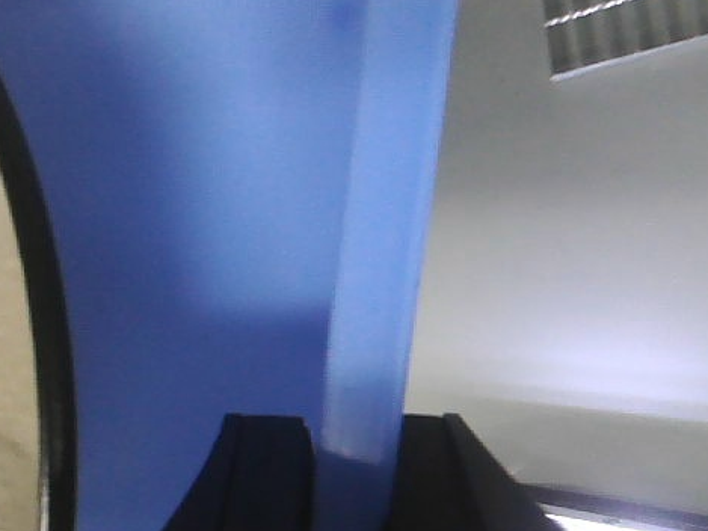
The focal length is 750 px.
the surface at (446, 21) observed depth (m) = 0.100
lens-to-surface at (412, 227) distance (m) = 0.102
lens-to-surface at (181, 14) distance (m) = 0.184
